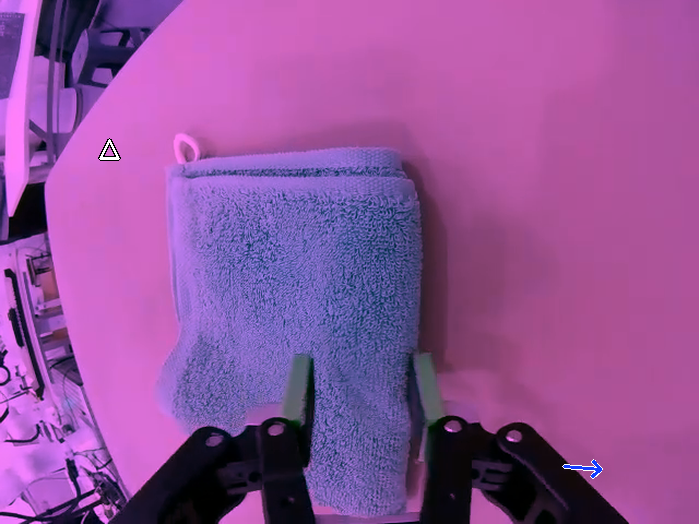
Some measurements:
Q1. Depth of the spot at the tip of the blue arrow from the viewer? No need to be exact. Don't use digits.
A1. Five inches.

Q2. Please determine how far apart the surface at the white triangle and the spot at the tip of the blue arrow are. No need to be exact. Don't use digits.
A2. Seventeen inches.

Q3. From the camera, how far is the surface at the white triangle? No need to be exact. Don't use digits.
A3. Thirteen inches.

